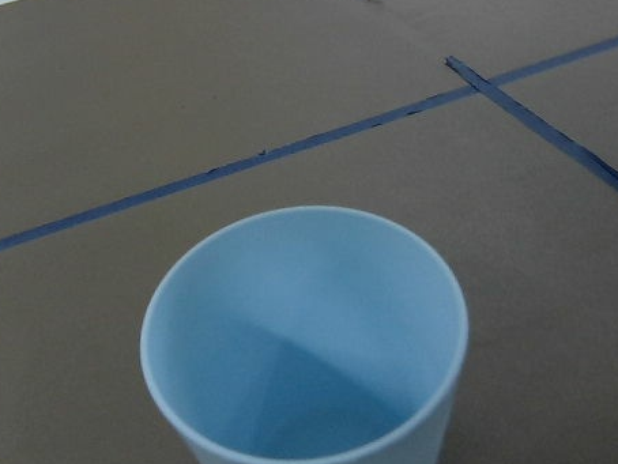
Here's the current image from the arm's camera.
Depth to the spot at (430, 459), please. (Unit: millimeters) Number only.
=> 154
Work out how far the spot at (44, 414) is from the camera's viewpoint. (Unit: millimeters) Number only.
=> 240
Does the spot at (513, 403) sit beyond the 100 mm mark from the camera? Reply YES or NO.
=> YES
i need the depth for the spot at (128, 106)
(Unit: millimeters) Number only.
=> 412
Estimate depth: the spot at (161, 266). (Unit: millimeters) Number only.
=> 293
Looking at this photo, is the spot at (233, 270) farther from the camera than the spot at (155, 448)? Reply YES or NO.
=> NO
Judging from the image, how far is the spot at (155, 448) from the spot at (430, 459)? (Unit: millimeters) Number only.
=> 111
